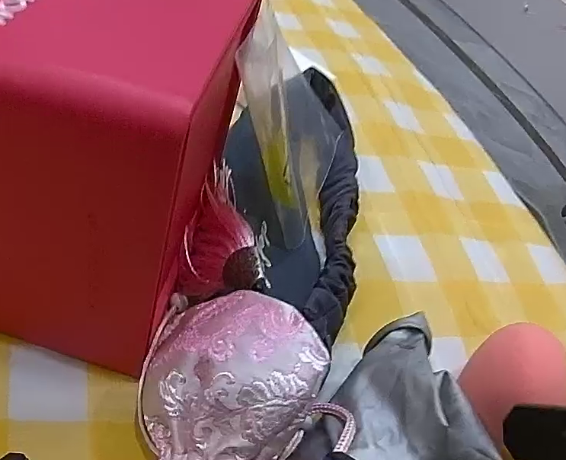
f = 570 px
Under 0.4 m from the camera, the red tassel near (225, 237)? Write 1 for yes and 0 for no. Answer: 1
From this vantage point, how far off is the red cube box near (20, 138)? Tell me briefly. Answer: Estimated at 0.126 m.
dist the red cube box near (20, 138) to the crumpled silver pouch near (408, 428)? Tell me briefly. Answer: Somewhere around 0.142 m.
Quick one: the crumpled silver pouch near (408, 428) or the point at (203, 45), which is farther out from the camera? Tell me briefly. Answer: It would be the crumpled silver pouch near (408, 428).
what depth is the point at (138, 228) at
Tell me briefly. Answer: Maybe 0.142 m.
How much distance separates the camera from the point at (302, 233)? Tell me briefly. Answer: Roughly 0.260 m from the viewpoint.
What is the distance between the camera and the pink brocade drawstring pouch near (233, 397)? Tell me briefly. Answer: I'd estimate 0.159 m.
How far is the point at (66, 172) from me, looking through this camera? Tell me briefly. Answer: Estimated at 0.131 m.
